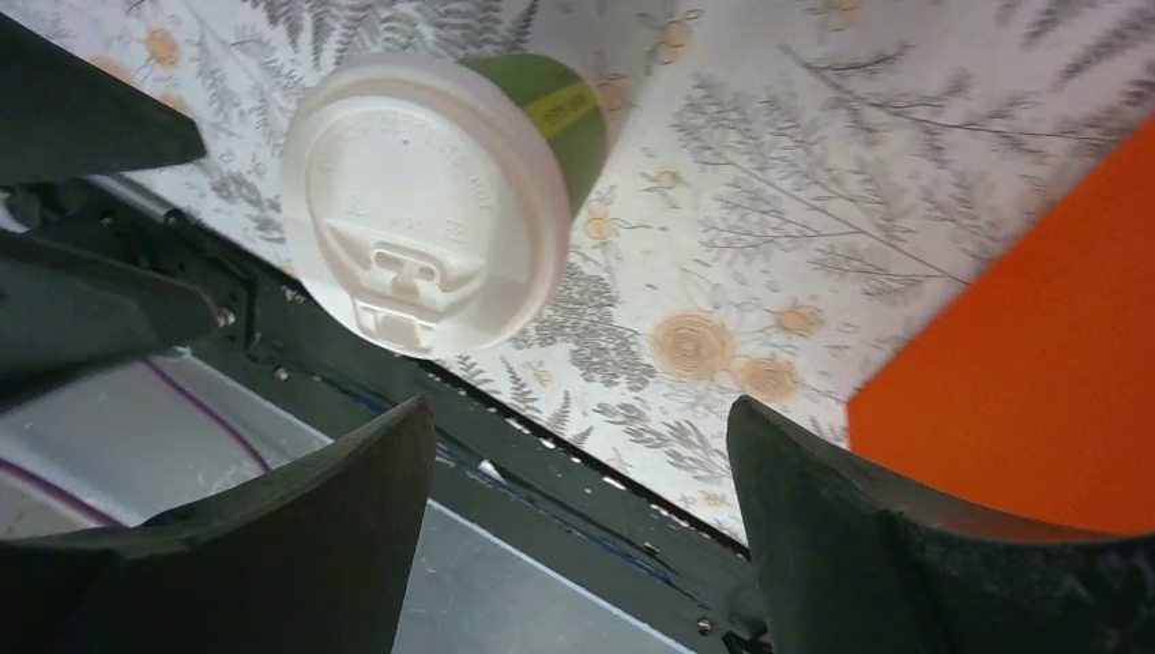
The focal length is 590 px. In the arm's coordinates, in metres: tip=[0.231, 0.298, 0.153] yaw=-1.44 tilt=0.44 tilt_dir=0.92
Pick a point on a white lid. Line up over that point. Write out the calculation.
White lid: pixel (426, 203)
Going straight down, the gripper lands at: (685, 208)
Offset right in the image ≈ -0.051 m
Offset up in the image ≈ 0.039 m
Image right, in the arm's axes = (cos(yaw), sin(yaw)) = (cos(-1.44), sin(-1.44)) = (0.130, -0.991)
Image up, in the arm's axes = (-sin(yaw), cos(yaw)) = (0.991, 0.130)
Move = offset right × image right + offset up × image up = -0.051 × (0.130, -0.991) + 0.039 × (0.991, 0.130) = (0.032, 0.056) m
New position = tip + move = (0.231, 0.298) + (0.032, 0.056) = (0.263, 0.354) m
Distance to move = √(0.032² + 0.056²) = 0.064 m
Lined up before the move (within 0.02 m)? 0.064 ≥ 0.02, so no
